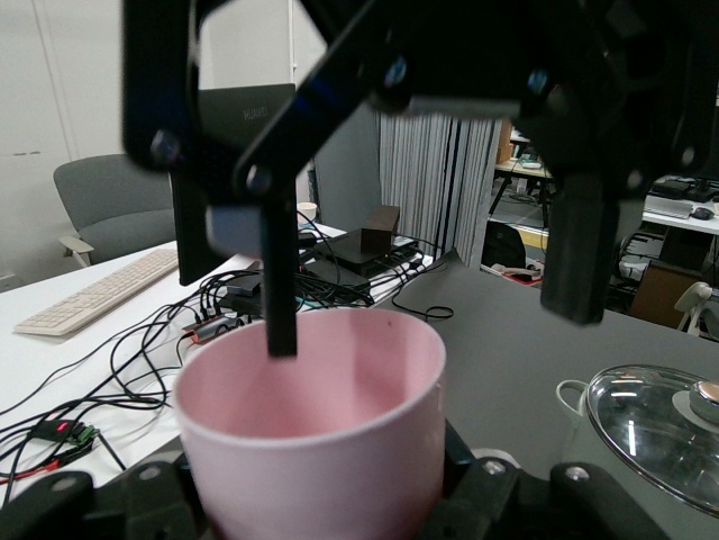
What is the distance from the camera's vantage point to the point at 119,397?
27.94 inches

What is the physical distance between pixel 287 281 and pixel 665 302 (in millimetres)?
2820

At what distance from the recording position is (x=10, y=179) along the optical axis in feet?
6.041

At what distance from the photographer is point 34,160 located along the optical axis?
1.889 m

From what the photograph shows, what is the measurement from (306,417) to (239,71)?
2.549 m

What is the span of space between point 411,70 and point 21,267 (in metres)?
2.407

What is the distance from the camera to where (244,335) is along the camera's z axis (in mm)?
131

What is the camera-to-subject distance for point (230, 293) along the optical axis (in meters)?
0.968

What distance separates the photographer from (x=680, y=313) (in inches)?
92.05

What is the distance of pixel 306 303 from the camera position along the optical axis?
93.8 cm

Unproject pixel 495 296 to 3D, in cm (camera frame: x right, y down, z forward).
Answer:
(32.9, 5.4, 107.9)

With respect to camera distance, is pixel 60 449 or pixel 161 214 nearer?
pixel 60 449

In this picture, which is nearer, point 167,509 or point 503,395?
point 167,509

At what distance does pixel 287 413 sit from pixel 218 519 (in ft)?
0.145

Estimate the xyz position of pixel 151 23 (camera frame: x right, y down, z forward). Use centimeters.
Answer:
(-4.9, -5.8, 9.9)

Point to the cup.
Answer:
[320, 426]

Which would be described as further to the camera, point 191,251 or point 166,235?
point 166,235

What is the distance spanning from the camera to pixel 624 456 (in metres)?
0.459
